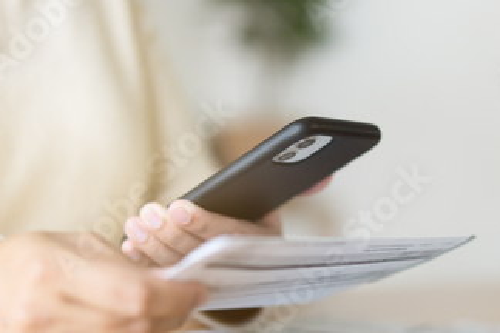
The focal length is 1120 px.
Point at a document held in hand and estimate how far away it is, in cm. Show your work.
Pixel: (298, 267)
Edge pixels: (165, 276), (471, 239)
Size in pixels = sqrt((471 - 165)^2 + (276 - 239)^2) = 308 px
Physical size ≈ 17.9 cm
Depth = focal length * physical size / size in pixels = 1120 * 17.9 / 308 = 65.1 cm
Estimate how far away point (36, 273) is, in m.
0.605
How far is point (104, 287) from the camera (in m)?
0.582
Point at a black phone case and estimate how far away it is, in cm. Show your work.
Pixel: (281, 179)
Edge pixels: (199, 205), (374, 125)
Size in pixels = sqrt((374 - 199)^2 + (205 - 125)^2) = 192 px
Physical size ≈ 12.2 cm
Depth = focal length * physical size / size in pixels = 1120 * 12.2 / 192 = 71.2 cm
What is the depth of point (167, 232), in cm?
71.0
